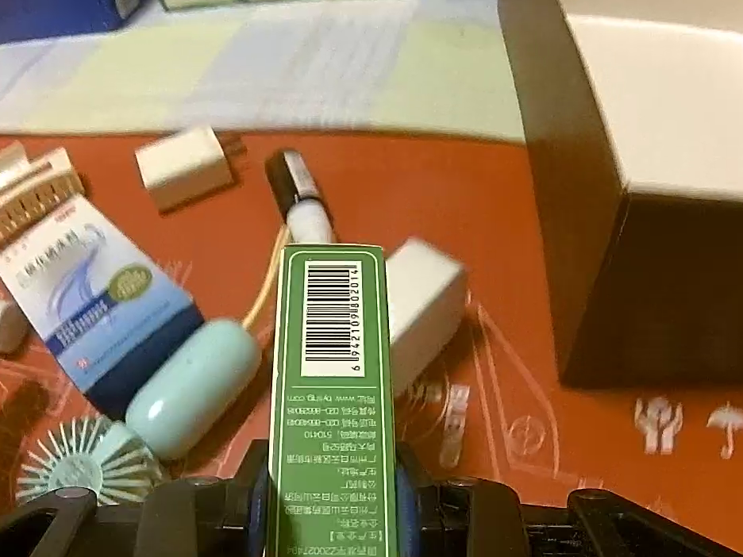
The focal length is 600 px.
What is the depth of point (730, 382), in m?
0.226
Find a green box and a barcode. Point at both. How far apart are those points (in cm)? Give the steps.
Green box: at (333, 514), depth ≈ 11.3 cm
Barcode: at (333, 285), depth ≈ 14.3 cm
Gap across the image ≈ 4.6 cm
Depth gap = 14.3 − 11.3 = 3.0 cm
Total distance = √(gap across the image² + depth gap²) = √(4.6² + 3.0²) = 5.5 cm
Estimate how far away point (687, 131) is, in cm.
32.7
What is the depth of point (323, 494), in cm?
11.5
